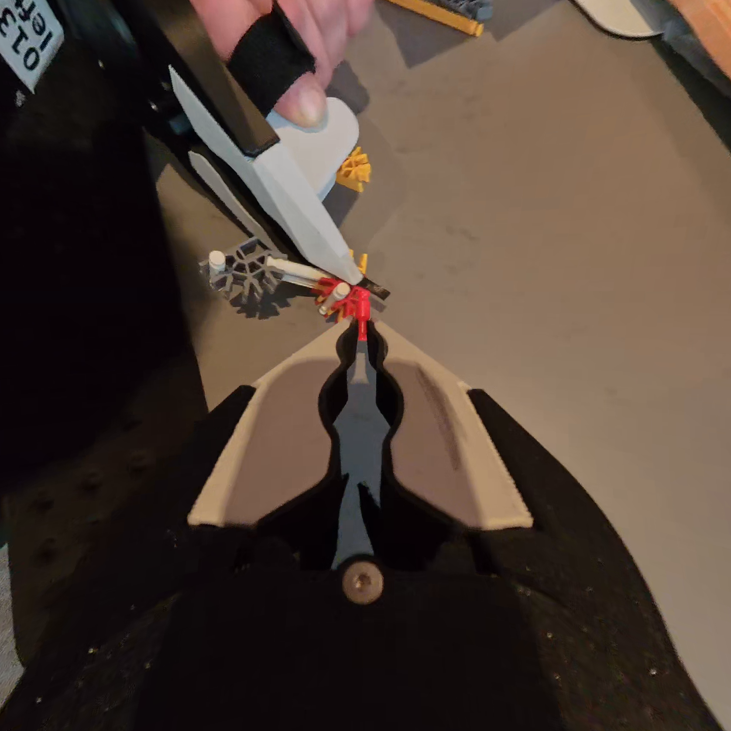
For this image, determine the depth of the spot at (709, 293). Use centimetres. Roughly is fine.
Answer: Maybe 17 centimetres.
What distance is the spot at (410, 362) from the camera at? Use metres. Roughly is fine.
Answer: 0.11 metres, roughly.
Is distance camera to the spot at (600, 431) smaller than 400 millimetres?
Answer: Yes
